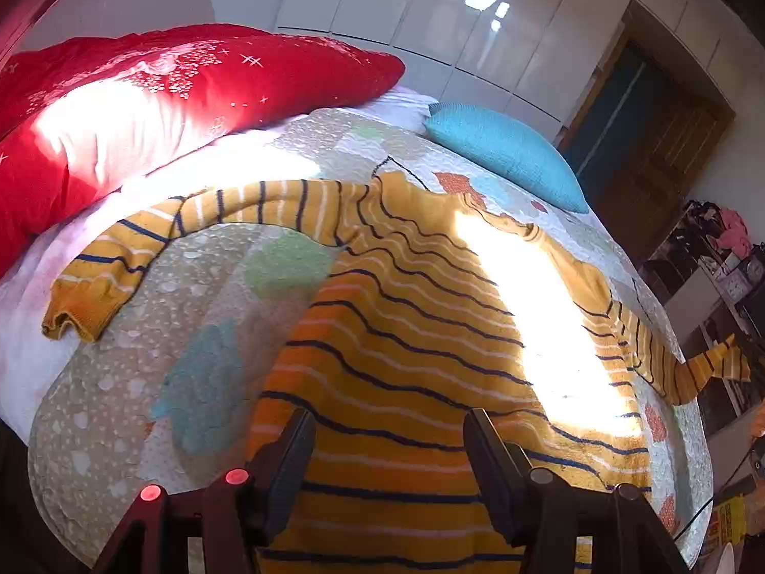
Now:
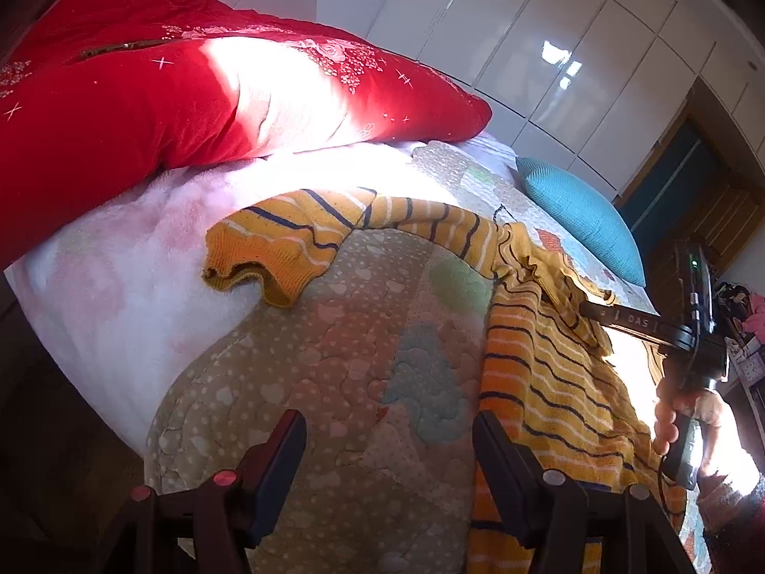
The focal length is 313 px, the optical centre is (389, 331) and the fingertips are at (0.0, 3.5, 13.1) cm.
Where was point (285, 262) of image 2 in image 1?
[96, 300]
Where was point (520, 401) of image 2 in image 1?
[298, 400]
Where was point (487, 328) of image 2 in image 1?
[310, 307]
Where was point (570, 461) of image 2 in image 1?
[389, 465]
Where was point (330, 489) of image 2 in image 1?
[122, 497]
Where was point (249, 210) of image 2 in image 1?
[78, 258]
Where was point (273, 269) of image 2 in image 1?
[78, 313]
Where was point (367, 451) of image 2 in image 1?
[140, 464]
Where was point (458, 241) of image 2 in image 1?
[290, 215]
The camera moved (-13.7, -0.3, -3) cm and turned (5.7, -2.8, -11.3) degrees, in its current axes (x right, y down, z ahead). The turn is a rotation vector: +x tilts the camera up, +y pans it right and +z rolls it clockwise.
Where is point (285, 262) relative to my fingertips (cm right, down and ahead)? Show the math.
Match in image 1: (96, 300)
Lens distortion: too large to triangulate
Depth ≈ 20.1 cm
Right of the camera ≈ -7.1 cm
Down from the camera ≈ -4.6 cm
Offset = (right, down, depth) − fingertips = (-7.1, -4.6, 20.1) − (0.0, 3.5, 13.1) = (-7.1, -8.1, 7.0) cm
Is that point where the fingertips would close? no
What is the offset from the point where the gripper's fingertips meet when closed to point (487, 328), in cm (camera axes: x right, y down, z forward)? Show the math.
Match in image 1: (310, 307)
Lens distortion: small
With the camera's turn undone = (310, 307) rotated by (-5.7, 2.8, 11.3) degrees = (329, 325)
Shift in x = 329 − 487 = -158 px
Pixels from centre = 329 − 389 = -60 px
Depth = (focal length × move right − pixels from centre × move ahead) ÷ shift = (313 × (-13.7) − (-60) × (-3)) ÷ (-158) = (-4288.1 − 180) ÷ (-158) = -4468.1 ÷ (-158) = 28.3 cm
Right of the camera ≈ 9.2 cm
Down from the camera ≈ -0.2 cm
Offset = (right, down, depth) − fingertips = (9.2, -0.2, 28.3) − (0.0, 3.5, 13.1) = (9.2, -3.7, 15.2) cm
Is that point where the fingertips would close? no
